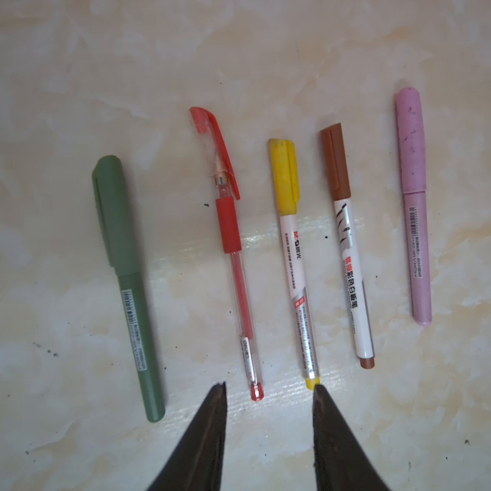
Rotate this picture by 180°. Which side is the green pen @ column 112, row 201 on relative to the yellow pen @ column 281, row 147, right or left?

right

Tap the green pen @ column 112, row 201 on its right side, camera view. Does the green pen @ column 112, row 201 end up closer or farther, relative to the yellow pen @ column 281, row 147?

farther

